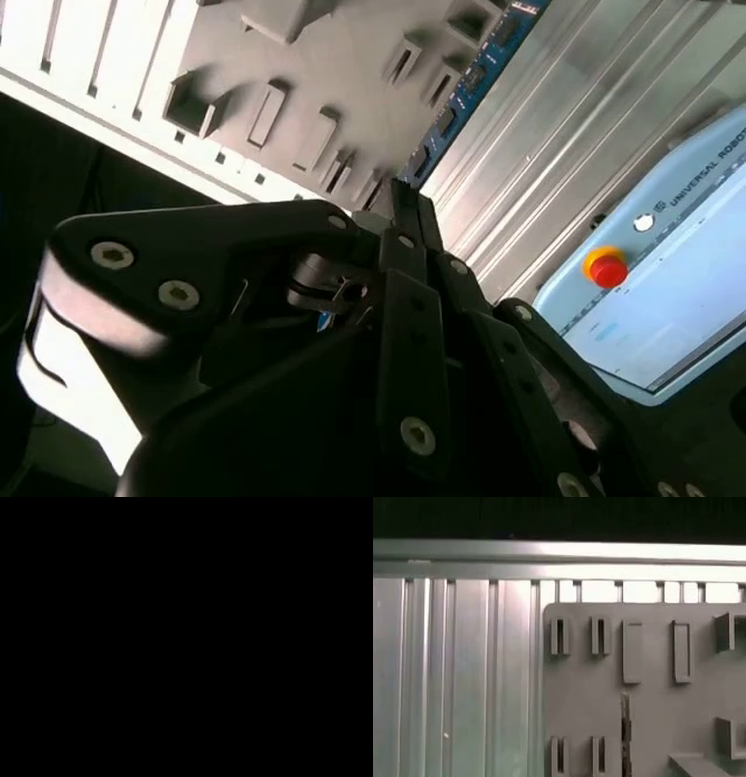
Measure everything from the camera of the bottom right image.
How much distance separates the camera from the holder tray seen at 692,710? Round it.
about 40 cm
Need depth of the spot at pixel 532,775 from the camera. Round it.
about 41 cm
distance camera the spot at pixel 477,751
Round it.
about 41 cm
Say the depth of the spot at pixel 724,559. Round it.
about 42 cm
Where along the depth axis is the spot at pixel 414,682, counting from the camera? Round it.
about 42 cm
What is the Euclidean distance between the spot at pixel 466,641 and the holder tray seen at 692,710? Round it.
about 22 cm
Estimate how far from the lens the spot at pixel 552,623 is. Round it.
about 39 cm
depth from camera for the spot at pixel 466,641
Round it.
about 42 cm
